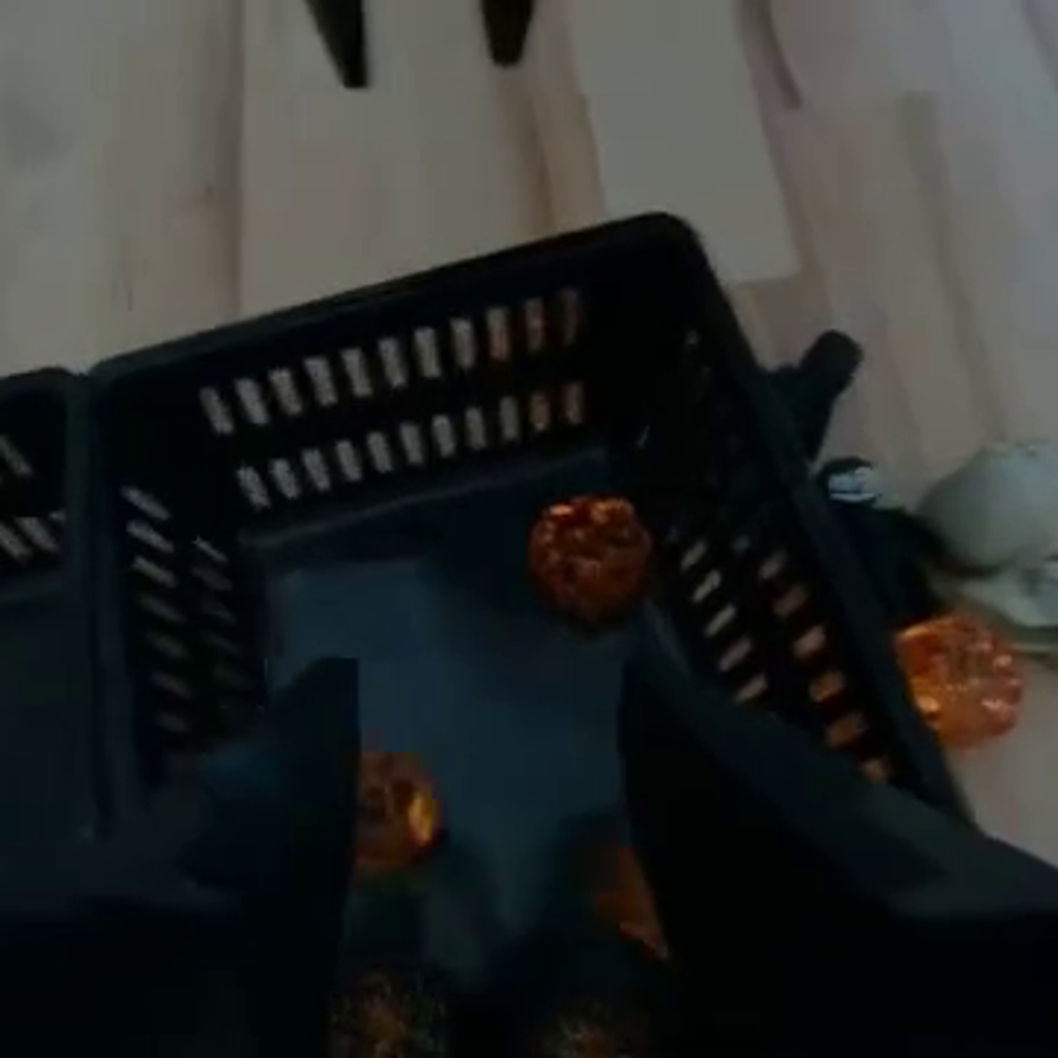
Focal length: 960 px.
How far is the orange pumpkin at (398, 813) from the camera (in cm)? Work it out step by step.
Actual size ≈ 2.1 cm
Edge pixels: (398, 753), (398, 868)
Size in pixels = 868 - 753 = 115 px
Depth = focal length × actual size / size in pixels = 960 × 2.1 / 115 = 17.5 cm
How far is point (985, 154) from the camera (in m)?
0.231
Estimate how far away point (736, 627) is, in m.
0.166
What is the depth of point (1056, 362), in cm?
20.6
